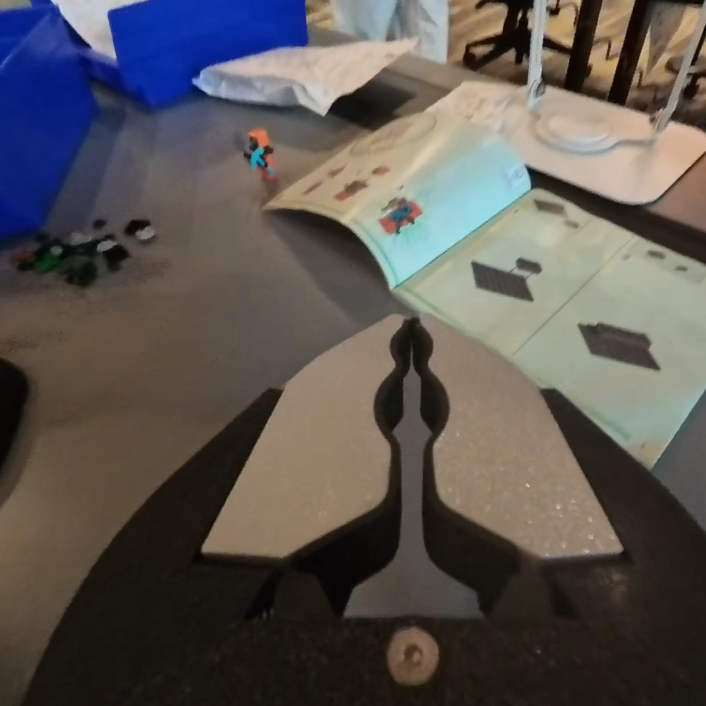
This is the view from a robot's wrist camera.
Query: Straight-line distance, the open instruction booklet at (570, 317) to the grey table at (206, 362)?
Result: 24.7 cm
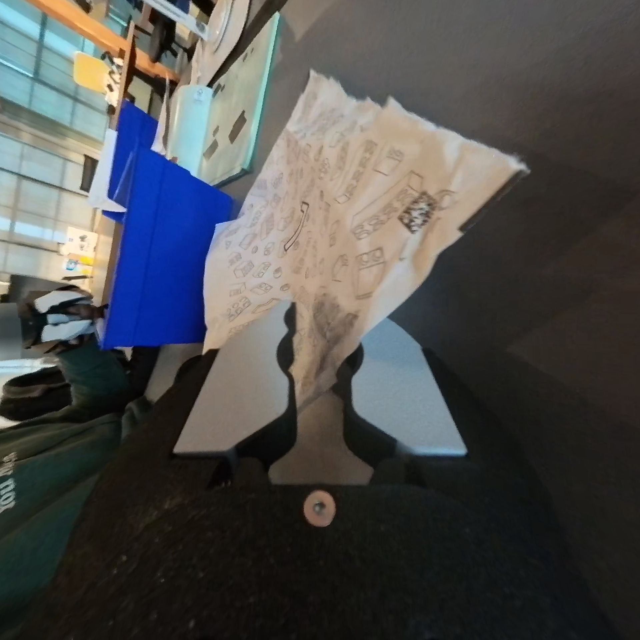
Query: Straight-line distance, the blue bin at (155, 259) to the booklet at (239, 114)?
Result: 22.2 cm
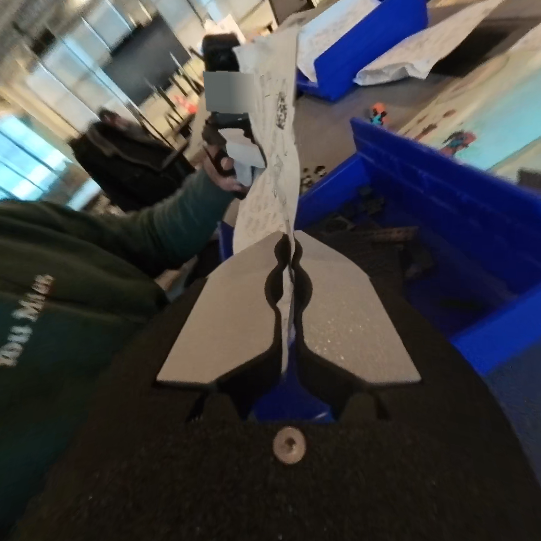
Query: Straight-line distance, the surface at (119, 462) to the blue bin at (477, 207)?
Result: 23.4 cm
